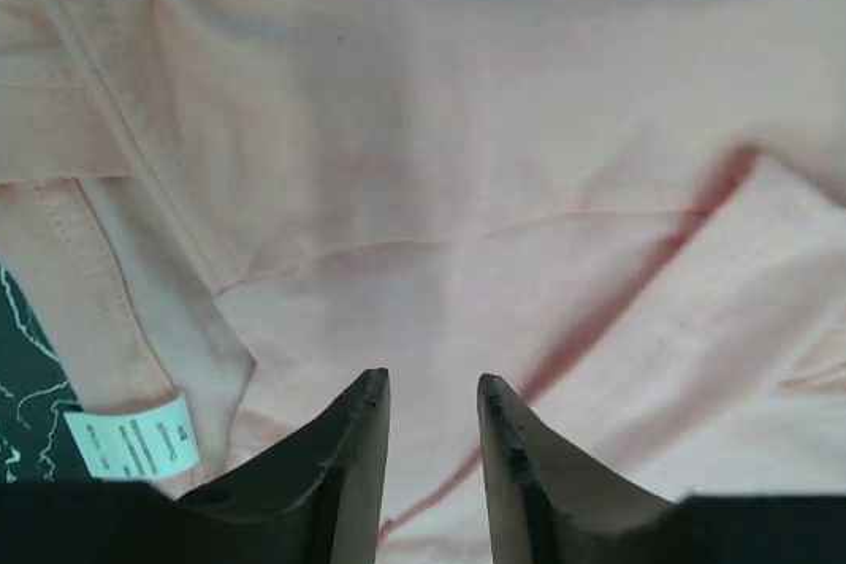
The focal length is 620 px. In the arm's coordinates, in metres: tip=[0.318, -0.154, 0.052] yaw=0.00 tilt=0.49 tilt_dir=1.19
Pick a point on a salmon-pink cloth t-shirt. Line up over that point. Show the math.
Salmon-pink cloth t-shirt: at (620, 195)
Going straight down, the gripper lands at: (407, 318)
Offset right in the image ≈ 0.063 m
Offset up in the image ≈ 0.036 m
Image right, in the arm's axes = (cos(yaw), sin(yaw)) = (cos(0.00), sin(0.00)) = (1.000, 0.000)
Image up, in the arm's axes = (-sin(yaw), cos(yaw)) = (0.000, 1.000)
Move = offset right × image right + offset up × image up = 0.063 × (1.000, 0.000) + 0.036 × (0.000, 1.000) = (0.063, 0.036) m
New position = tip + move = (0.318, -0.154) + (0.063, 0.036) = (0.381, -0.118) m
Distance to move = √(0.063² + 0.036²) = 0.073 m
Lined up before moving (within 0.02 m)? 0.073 ≥ 0.02, so no
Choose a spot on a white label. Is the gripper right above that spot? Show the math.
White label: at (148, 444)
Going straight down, the gripper lands at: (407, 318)
Offset right in the image ≈ -0.080 m
Offset up in the image ≈ -0.035 m
Image right, in the arm's axes = (cos(yaw), sin(yaw)) = (cos(0.00), sin(0.00)) = (1.000, 0.000)
Image up, in the arm's axes = (-sin(yaw), cos(yaw)) = (0.000, 1.000)
Move = offset right × image right + offset up × image up = -0.080 × (1.000, 0.000) + (-0.035) × (0.000, 1.000) = (-0.080, -0.035) m
New position = tip + move = (0.318, -0.154) + (-0.080, -0.035) = (0.238, -0.189) m
Distance to move = √((-0.080)² + (-0.035)²) = 0.087 m
Lined up (within 0.02 m)? 0.087 ≥ 0.02, so no
